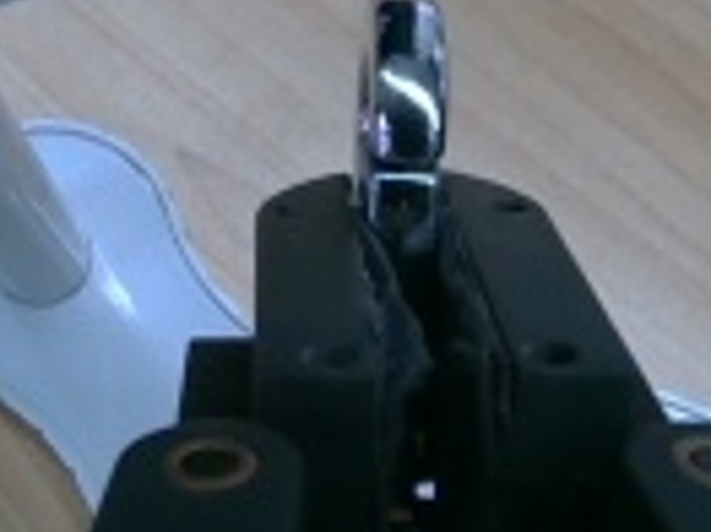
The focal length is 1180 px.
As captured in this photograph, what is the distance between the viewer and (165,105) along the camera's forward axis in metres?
0.26

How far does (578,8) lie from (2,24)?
0.13 meters

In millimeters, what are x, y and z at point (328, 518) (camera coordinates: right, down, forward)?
(-2, 17, 80)

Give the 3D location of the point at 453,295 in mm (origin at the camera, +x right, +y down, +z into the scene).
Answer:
(8, 2, 96)

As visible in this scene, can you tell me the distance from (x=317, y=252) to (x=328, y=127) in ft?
0.55

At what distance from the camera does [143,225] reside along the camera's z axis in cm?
24.3

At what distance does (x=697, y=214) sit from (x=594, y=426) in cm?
19.2

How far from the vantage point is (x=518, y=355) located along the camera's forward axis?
81 mm

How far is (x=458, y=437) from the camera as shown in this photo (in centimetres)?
8.9

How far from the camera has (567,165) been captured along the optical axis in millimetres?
263

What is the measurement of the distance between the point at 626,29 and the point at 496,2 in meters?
0.03

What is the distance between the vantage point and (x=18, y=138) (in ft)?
0.57

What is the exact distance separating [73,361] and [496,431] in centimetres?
16.8

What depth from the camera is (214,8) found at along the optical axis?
0.27 metres

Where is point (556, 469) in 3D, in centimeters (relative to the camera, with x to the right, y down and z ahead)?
(1.3, 1.4, 8.1)

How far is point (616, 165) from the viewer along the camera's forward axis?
264 millimetres

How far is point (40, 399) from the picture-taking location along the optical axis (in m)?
0.23
